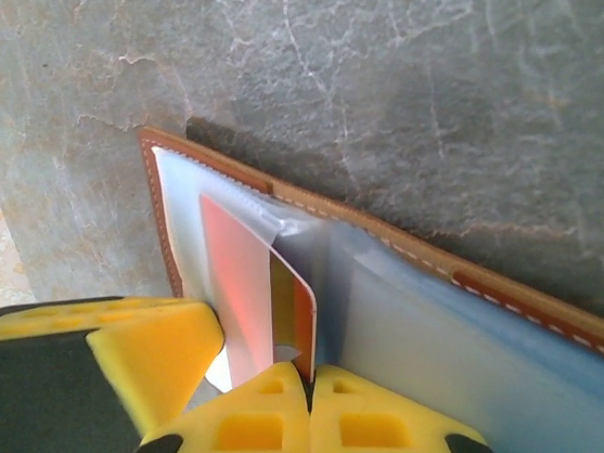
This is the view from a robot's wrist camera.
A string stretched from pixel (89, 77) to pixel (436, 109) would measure 14 cm.
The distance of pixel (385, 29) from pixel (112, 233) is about 18 cm.
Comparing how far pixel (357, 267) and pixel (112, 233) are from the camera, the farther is pixel (112, 233).
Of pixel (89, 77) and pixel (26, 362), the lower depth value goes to pixel (26, 362).
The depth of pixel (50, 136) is 22 cm.
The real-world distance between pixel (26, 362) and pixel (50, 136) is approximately 16 cm.
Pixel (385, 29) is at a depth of 7 cm.
